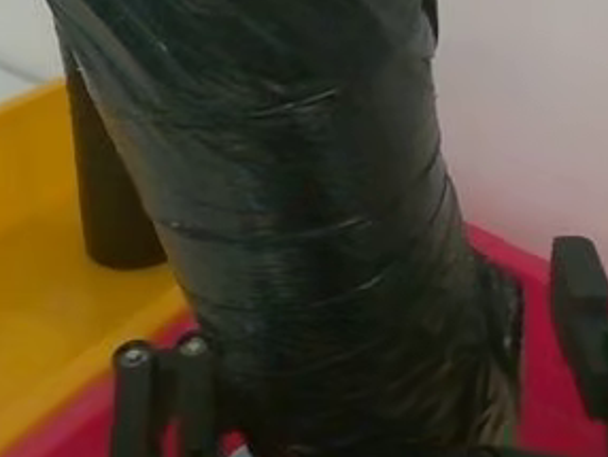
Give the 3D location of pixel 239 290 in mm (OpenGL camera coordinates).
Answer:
(-10, -9, -132)

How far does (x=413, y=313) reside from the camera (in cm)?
13.1

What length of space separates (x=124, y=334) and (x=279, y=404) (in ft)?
0.601

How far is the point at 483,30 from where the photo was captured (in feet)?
1.227

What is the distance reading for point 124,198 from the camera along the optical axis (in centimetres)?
41.5

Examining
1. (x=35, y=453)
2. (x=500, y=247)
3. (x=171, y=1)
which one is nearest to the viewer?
(x=171, y=1)

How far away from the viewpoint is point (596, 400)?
5.83 inches

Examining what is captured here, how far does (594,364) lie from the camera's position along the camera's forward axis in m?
0.148

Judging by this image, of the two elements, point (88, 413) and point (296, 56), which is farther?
point (88, 413)

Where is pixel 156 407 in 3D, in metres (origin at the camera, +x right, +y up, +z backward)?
(-0.025, -0.030, -0.151)

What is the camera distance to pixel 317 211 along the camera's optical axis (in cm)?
11.9

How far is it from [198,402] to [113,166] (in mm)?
270

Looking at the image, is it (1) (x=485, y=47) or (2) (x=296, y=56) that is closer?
(2) (x=296, y=56)

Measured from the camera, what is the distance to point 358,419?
14.0 centimetres

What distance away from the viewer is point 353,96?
0.109 meters

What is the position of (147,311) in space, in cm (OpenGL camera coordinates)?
(-5.8, -3.0, -32.7)

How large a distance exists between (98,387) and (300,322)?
0.186 m

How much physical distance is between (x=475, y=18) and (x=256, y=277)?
280 millimetres

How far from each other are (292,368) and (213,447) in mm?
18

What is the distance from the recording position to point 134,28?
105mm

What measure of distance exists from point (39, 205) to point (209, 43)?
39.7cm

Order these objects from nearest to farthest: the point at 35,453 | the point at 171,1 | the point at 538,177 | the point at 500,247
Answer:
the point at 171,1 < the point at 35,453 < the point at 500,247 < the point at 538,177

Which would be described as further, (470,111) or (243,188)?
(470,111)
